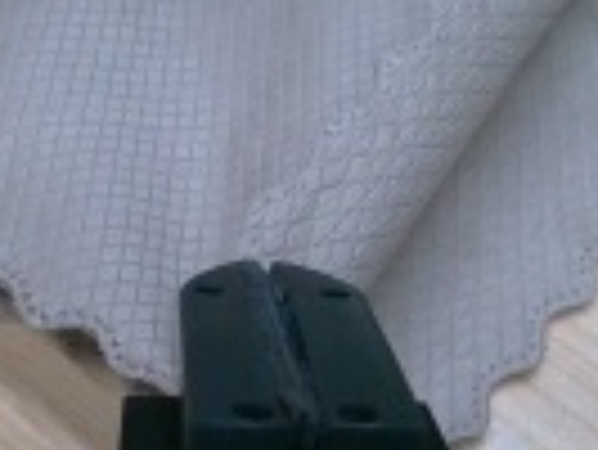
| depth to the cloth @ (402, 47) | 16 cm |
| depth reading for pixel (420, 119) | 15 cm |
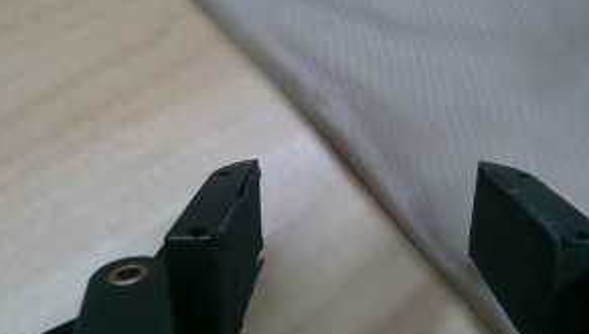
| depth to the cloth @ (460, 57) | 14 cm |
| depth reading for pixel (108, 298) | 6 cm |
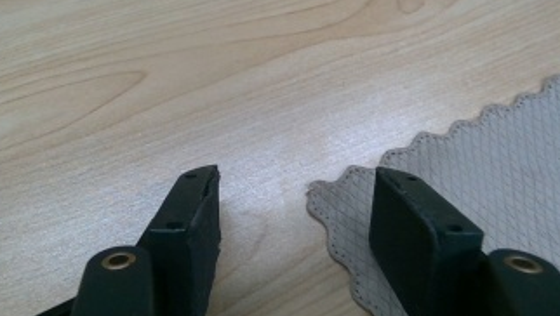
| depth to the cloth @ (517, 141) | 13 cm |
| depth reading for pixel (272, 11) | 15 cm |
